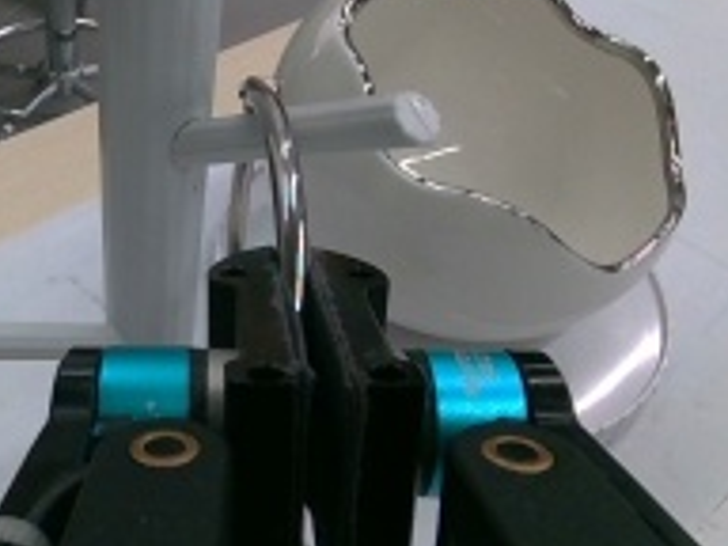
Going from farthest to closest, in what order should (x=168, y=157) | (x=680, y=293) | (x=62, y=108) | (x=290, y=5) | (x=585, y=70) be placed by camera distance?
1. (x=290, y=5)
2. (x=62, y=108)
3. (x=680, y=293)
4. (x=585, y=70)
5. (x=168, y=157)

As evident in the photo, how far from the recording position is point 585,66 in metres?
0.312

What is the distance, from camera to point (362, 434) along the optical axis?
0.080m

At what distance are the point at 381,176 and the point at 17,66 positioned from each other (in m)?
1.462

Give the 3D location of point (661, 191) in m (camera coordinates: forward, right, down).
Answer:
(0.286, 0.093, -0.026)

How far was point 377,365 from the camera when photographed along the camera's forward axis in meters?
0.083

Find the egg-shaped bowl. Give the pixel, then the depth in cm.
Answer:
[525, 149], 32.3 cm

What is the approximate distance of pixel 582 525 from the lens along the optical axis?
6.6 centimetres

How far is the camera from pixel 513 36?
313 mm

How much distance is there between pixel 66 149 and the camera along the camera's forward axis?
374 millimetres

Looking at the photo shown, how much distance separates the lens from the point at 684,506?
282 mm

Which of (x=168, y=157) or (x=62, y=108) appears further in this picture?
(x=62, y=108)

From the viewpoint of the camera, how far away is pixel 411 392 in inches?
3.18

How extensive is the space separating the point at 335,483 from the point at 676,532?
0.031 m

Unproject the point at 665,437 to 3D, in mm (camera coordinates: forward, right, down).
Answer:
(302, 100, 56)

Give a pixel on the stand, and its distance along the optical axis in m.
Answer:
[161, 70], 0.127 m

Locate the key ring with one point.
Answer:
[278, 168]

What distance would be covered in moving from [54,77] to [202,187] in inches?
51.99

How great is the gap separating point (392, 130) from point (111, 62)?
0.169 ft

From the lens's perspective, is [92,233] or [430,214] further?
[92,233]
